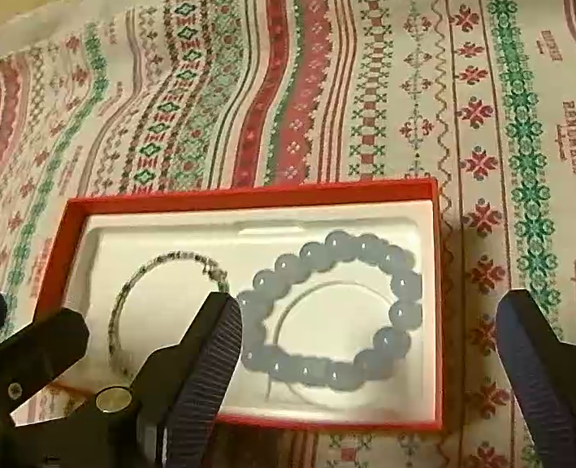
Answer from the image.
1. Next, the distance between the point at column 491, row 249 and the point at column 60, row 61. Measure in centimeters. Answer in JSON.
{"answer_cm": 37.4}
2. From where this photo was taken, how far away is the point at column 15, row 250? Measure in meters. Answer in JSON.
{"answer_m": 0.311}
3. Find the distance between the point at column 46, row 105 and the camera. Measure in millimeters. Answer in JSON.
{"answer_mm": 401}
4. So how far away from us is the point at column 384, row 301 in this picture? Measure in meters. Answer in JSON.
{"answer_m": 0.184}
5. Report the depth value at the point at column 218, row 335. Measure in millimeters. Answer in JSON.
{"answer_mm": 107}
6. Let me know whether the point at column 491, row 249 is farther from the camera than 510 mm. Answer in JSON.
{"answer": false}
